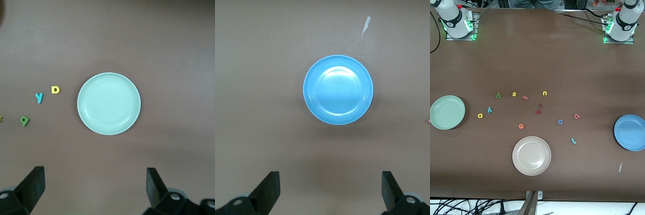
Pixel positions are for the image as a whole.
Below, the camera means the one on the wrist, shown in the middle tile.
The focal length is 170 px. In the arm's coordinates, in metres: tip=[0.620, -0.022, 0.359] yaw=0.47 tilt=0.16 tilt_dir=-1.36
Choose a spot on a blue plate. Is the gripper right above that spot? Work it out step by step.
Blue plate: pixel (338, 89)
Where the gripper would land: (343, 101)
Error right in the image: about -0.013 m
Error up in the image: about 0.035 m
Image right, in the arm's axes = (cos(yaw), sin(yaw)) = (cos(0.47), sin(0.47)) = (0.892, 0.453)
Image up, in the arm's axes = (-sin(yaw), cos(yaw)) = (-0.453, 0.892)
Move = error right * image right + error up * image up = -0.013 * (0.892, 0.453) + 0.035 * (-0.453, 0.892) = (-0.027, 0.025) m
Target = tip + move = (0.620, -0.022) + (-0.027, 0.025) = (0.593, 0.003) m
Distance to move = sqrt((-0.027)^2 + 0.025^2) = 0.037 m
Lined up (within 0.02 m)? 0.037 >= 0.02, so no
